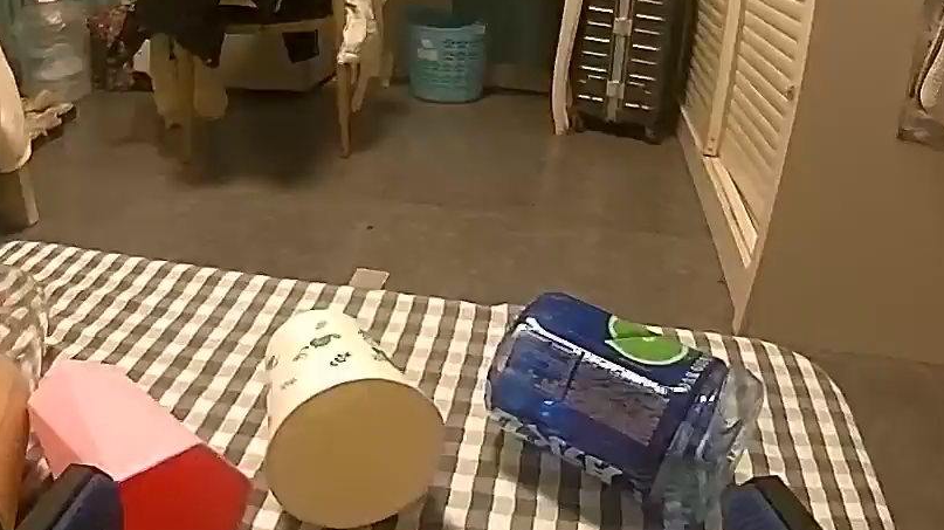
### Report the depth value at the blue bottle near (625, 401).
27.3 cm

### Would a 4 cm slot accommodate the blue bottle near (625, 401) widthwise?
no

